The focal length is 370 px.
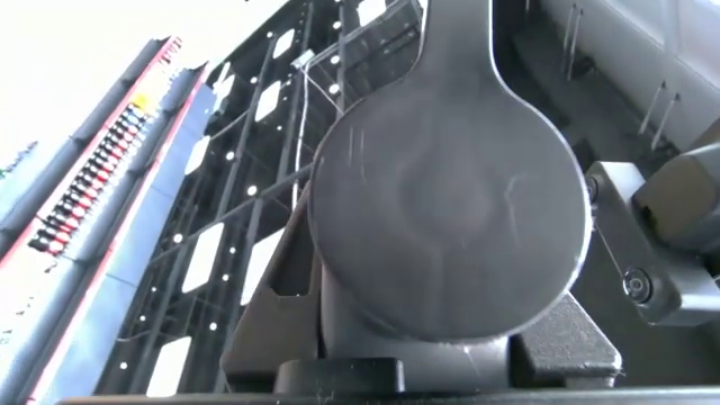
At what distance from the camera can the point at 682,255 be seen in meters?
0.193

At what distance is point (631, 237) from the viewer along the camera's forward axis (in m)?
0.210

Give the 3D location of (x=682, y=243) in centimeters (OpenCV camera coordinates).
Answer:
(17.3, 2.2, 19.2)

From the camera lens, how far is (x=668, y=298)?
184mm

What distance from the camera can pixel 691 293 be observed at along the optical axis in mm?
180

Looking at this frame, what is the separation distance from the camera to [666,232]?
19.5 cm

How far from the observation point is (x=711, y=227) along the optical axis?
17.9cm

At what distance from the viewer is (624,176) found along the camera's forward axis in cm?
23.3

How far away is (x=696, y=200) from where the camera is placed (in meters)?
0.180

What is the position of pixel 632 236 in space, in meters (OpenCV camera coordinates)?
(0.160, 0.020, 0.209)

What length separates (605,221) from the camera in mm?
231
